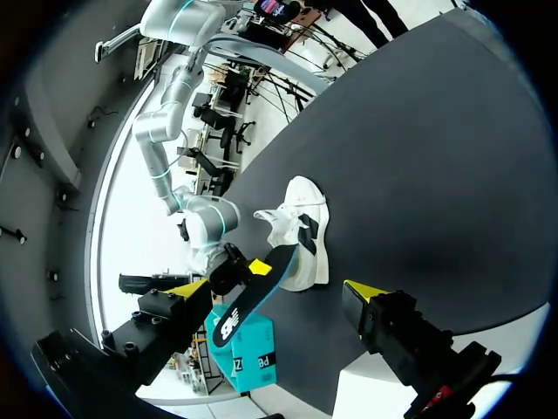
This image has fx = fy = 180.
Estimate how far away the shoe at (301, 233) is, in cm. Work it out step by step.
Physical size: about 13.9 cm
Opposite edges: (271, 245), (326, 224)
Size in the image = sqrt((326 - 271)^2 + (245 - 224)^2) = 59 px
Depth = focal length * physical size / size in the image = 180 * 13.9 / 59 = 42.4 cm
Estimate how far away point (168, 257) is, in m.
2.767
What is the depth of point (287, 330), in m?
0.498
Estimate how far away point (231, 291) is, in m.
0.910
